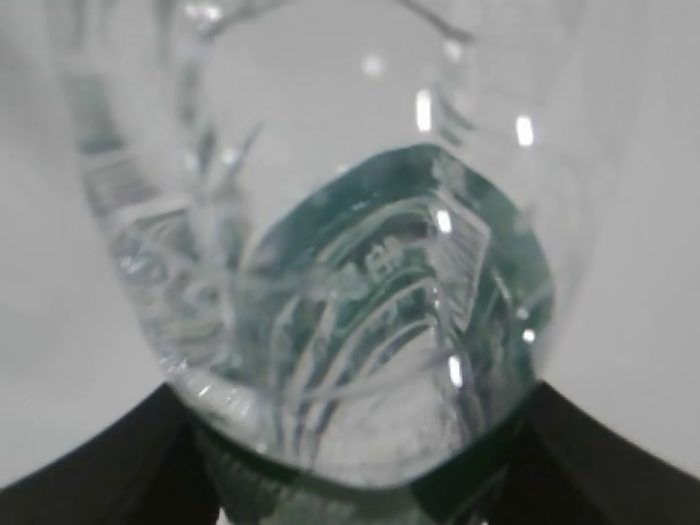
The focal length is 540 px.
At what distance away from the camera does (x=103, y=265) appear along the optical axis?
252 millimetres

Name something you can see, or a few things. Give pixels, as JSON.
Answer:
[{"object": "bottle", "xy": [329, 273]}]

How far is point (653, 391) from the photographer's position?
291mm

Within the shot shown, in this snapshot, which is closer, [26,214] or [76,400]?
[26,214]

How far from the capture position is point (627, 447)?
0.251ft

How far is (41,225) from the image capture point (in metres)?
0.22

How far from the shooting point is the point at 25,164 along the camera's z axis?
0.21 meters

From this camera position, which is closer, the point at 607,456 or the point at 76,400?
the point at 607,456

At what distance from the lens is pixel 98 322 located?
25.7cm

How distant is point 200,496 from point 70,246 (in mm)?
180

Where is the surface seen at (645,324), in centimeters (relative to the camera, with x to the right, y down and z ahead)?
(15.9, 4.4, 29.3)

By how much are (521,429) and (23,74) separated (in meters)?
0.21

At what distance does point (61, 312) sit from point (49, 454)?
0.07 m

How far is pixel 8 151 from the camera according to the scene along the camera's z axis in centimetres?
20.3

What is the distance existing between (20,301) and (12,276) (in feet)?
0.04

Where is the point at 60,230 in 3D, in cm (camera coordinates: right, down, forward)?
(-12.4, -0.5, 23.0)

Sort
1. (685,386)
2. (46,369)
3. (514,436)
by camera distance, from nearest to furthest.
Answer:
(514,436) < (46,369) < (685,386)

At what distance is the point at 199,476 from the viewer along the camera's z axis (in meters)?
0.09
